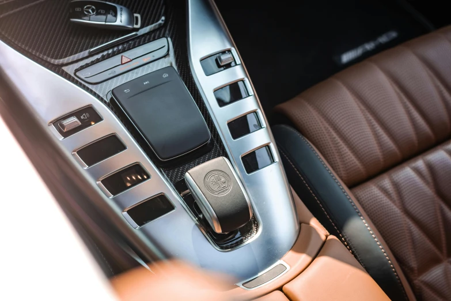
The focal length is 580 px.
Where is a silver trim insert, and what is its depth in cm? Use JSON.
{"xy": [264, 272], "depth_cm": 66.0}
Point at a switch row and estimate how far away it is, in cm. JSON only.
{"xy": [118, 175], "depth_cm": 68.2}
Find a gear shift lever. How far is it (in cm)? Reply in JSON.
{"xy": [219, 195], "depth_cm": 64.3}
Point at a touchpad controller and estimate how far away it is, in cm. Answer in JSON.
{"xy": [163, 113], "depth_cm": 70.8}
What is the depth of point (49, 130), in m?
0.675
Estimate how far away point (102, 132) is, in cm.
68.7
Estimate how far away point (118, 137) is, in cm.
69.1
